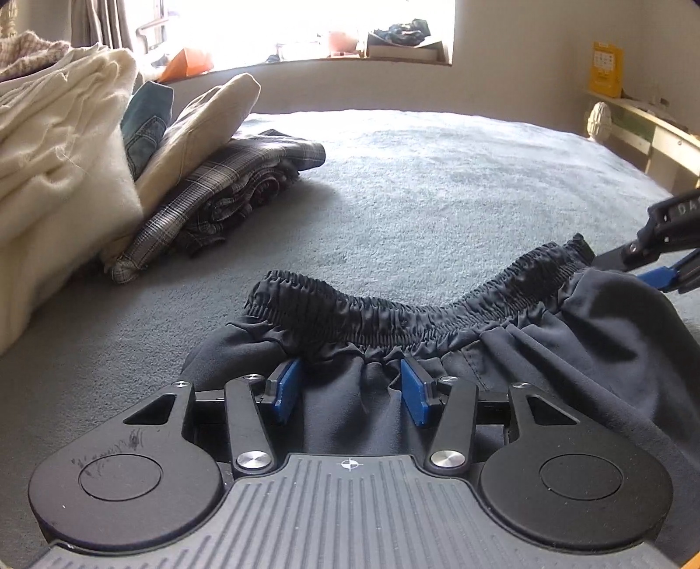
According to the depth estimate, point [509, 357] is 6 in from the camera.
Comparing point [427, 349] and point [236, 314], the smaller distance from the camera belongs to point [427, 349].
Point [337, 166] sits 16 in from the camera.
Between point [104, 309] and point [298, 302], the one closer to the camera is point [298, 302].
